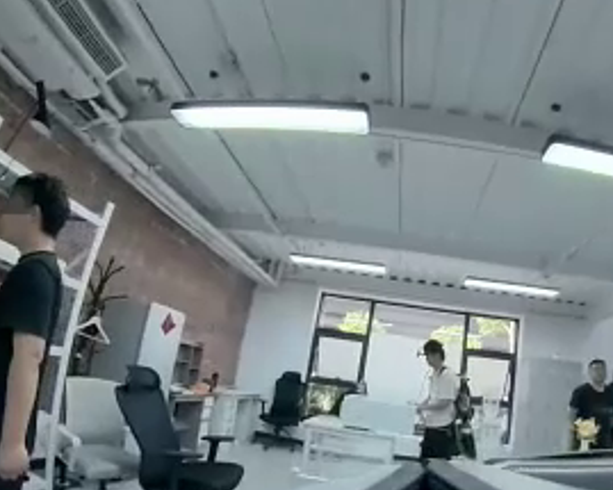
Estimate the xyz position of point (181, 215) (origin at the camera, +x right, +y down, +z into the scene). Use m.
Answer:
(-1.396, -0.338, 3.975)

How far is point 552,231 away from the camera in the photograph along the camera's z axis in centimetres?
301.6

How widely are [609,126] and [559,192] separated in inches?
34.17

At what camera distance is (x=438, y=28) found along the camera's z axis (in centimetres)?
178.2

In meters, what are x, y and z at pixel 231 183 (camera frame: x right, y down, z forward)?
(-0.861, -0.698, 4.079)

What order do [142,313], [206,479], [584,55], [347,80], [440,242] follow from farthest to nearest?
[440,242] → [142,313] → [347,80] → [206,479] → [584,55]

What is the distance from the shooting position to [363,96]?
2.524 m

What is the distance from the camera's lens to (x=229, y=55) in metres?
2.540

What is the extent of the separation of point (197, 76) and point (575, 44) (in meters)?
2.736

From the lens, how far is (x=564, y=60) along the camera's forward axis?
5.048ft

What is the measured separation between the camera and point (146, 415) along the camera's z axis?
86.47 inches

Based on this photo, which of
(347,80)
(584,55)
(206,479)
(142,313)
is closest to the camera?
(584,55)

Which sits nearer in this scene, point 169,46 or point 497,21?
point 497,21

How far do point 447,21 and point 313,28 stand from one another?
33.44 inches

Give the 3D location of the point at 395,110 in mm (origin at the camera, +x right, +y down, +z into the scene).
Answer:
(635, -1048, 2539)

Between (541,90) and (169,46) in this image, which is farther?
(169,46)

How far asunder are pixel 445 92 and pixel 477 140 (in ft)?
1.388

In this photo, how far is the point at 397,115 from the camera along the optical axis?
2.521 m

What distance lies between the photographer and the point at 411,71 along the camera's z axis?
2.147 meters

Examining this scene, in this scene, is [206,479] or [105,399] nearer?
[206,479]

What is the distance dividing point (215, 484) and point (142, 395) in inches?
31.63

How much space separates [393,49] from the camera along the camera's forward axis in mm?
2046

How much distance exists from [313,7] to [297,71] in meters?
0.565
